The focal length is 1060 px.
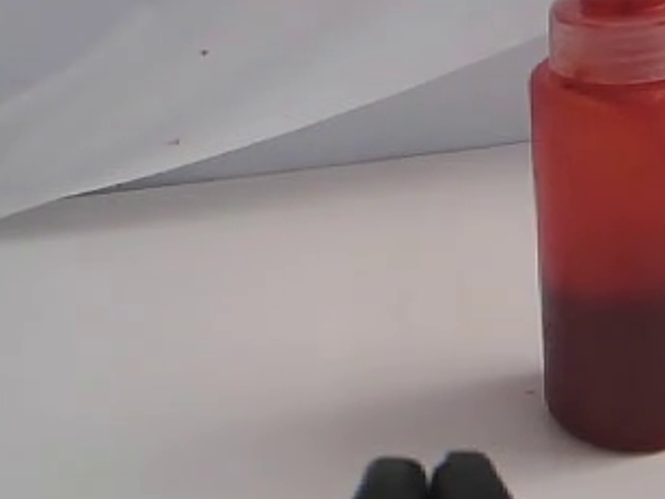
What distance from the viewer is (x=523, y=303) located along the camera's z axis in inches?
20.42

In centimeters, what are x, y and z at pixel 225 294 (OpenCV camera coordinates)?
(-5.6, 2.4, 56.7)

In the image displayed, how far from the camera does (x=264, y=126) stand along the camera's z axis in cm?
65.0

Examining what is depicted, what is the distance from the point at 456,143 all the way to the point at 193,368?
26.6 cm

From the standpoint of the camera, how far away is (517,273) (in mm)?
545

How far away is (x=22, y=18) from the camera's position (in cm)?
60.4

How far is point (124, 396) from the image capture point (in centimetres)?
49.5

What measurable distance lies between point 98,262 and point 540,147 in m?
0.325

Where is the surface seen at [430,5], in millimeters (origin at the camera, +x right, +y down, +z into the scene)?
(57, -140, 613)

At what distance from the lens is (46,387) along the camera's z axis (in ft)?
1.673

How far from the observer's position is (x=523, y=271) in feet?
1.794

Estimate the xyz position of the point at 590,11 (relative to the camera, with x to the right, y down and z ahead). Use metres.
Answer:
(0.085, -0.078, 0.348)

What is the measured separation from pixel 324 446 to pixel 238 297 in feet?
0.473

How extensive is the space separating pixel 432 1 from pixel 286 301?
19.6 centimetres

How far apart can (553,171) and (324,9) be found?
27.3 cm

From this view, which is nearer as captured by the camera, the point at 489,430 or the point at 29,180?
the point at 489,430

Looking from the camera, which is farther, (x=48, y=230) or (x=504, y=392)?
(x=48, y=230)

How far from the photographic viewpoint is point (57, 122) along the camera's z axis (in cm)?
63.9

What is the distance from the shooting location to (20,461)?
0.462 m

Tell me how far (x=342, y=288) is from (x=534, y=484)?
0.187 metres
